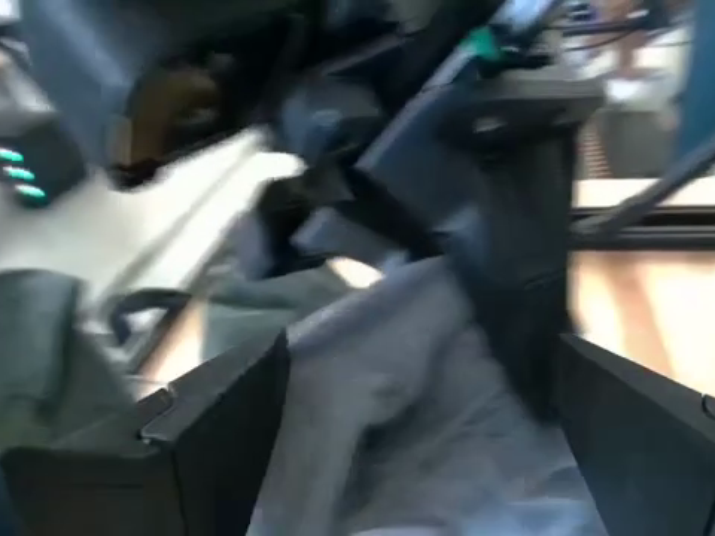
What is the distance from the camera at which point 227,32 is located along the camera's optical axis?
0.323 ft

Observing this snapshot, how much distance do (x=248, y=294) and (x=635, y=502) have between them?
44.0 cm

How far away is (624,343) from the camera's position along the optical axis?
1.527 feet

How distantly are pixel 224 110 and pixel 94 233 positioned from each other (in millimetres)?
2939

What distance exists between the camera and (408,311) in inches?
4.87

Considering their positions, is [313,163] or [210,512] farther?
[313,163]

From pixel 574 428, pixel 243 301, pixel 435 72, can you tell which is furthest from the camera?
pixel 243 301

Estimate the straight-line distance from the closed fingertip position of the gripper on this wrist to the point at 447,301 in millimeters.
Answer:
21

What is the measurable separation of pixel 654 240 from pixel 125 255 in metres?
2.424

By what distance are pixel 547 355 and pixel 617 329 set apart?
431mm

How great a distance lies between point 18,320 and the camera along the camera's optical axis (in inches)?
15.26

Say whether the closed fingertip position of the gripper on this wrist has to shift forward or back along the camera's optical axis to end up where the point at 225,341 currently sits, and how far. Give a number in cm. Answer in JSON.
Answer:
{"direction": "forward", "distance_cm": 34.7}

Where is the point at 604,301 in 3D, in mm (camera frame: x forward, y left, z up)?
(517, -273, -37)

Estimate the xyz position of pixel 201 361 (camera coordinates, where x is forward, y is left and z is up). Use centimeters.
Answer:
(48.1, 15.2, -9.1)

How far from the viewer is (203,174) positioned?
317.4 centimetres

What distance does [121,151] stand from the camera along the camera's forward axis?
10.6 centimetres

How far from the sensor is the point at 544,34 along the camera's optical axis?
107 mm

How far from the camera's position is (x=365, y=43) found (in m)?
0.117

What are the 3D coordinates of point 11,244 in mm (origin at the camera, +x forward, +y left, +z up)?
(2729, 1894, 126)

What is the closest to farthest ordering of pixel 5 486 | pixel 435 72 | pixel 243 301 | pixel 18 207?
1. pixel 5 486
2. pixel 435 72
3. pixel 243 301
4. pixel 18 207

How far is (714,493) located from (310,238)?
113mm

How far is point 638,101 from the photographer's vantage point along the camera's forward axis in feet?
9.905

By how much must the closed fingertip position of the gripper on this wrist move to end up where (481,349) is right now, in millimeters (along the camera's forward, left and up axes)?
(13, -16, -1)

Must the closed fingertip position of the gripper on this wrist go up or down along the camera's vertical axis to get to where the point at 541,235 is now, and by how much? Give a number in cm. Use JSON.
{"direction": "up", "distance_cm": 2.8}

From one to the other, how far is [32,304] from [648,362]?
538mm

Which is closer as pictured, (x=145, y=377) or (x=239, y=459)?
(x=239, y=459)

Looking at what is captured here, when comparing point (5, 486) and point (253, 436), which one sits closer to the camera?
point (5, 486)
